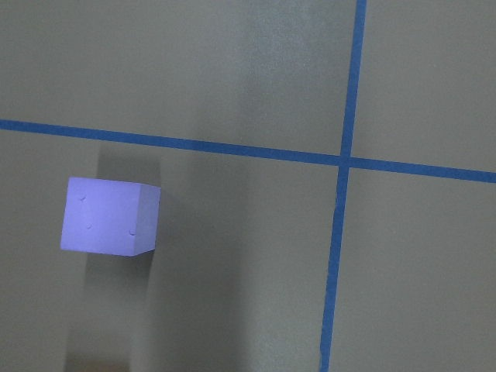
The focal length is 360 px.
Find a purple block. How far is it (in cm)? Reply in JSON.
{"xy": [111, 217], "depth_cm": 29.2}
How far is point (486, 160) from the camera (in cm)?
34.5
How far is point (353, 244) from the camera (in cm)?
34.4
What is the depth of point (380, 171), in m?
0.348
